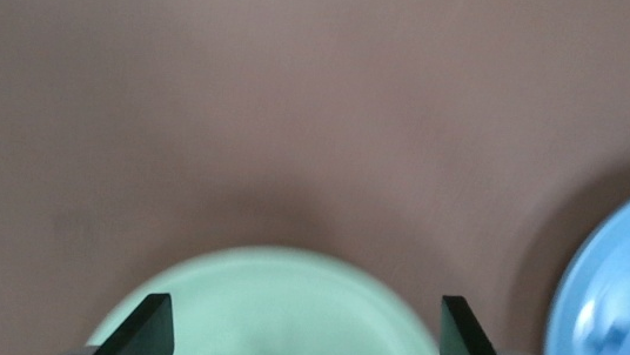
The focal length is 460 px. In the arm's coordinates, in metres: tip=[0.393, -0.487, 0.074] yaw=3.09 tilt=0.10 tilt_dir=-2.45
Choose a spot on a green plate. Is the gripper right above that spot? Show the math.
Green plate: pixel (293, 320)
Spot straight below the gripper: (305, 266)
Offset right in the image ≈ -0.007 m
Offset up in the image ≈ -0.029 m
Image right, in the arm's axes = (cos(yaw), sin(yaw)) = (cos(3.09), sin(3.09)) = (-0.999, 0.052)
Image up, in the arm's axes = (-sin(yaw), cos(yaw)) = (-0.052, -0.999)
Move = offset right × image right + offset up × image up = -0.007 × (-0.999, 0.052) + (-0.029) × (-0.052, -0.999) = (0.009, 0.029) m
Target = tip + move = (0.393, -0.487) + (0.009, 0.029) = (0.402, -0.458) m
Length of the move = √(0.009² + 0.029²) = 0.030 m
Lined up (within 0.02 m)? 0.030 ≥ 0.02, so no
